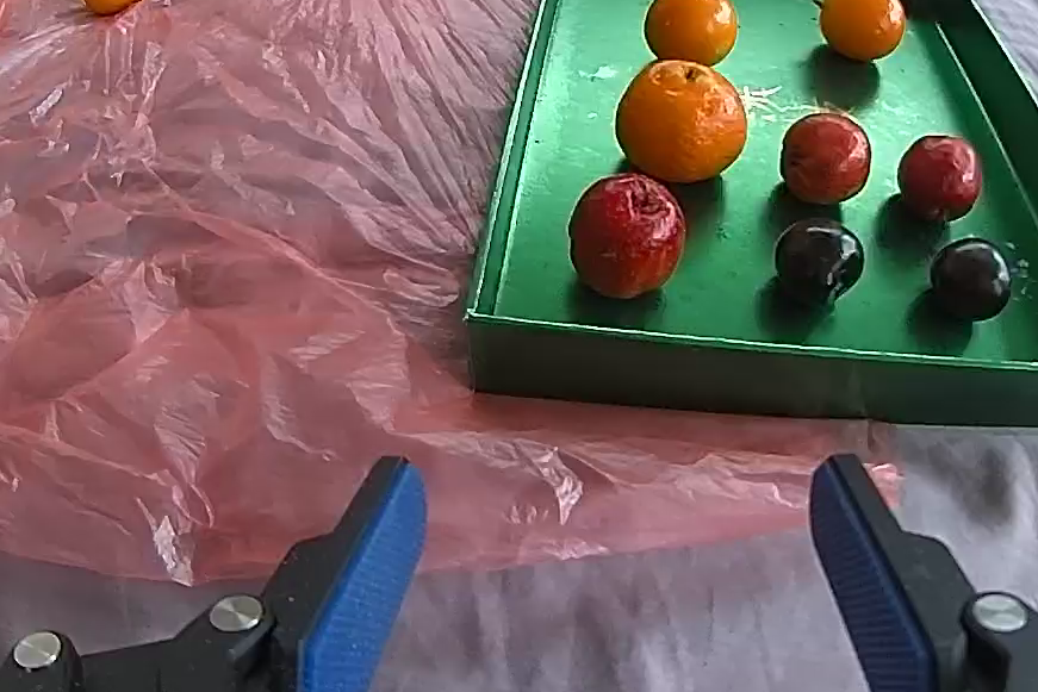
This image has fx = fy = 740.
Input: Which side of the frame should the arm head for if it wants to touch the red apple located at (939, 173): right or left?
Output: Right
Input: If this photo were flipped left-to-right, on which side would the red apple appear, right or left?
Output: Left
